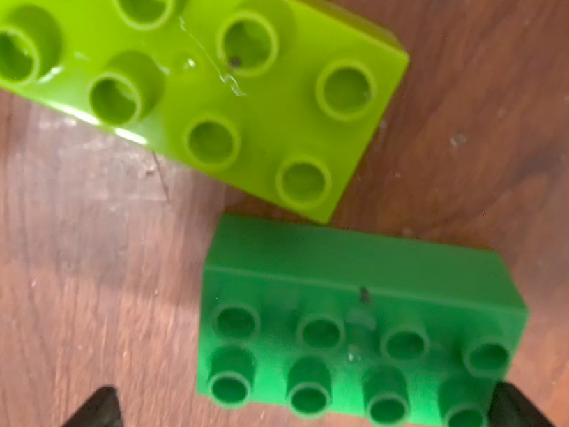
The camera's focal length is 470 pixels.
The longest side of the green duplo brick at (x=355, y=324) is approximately 6 cm.
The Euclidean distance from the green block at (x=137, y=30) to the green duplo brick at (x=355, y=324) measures 6 cm.
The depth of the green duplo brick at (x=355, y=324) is 9 cm.
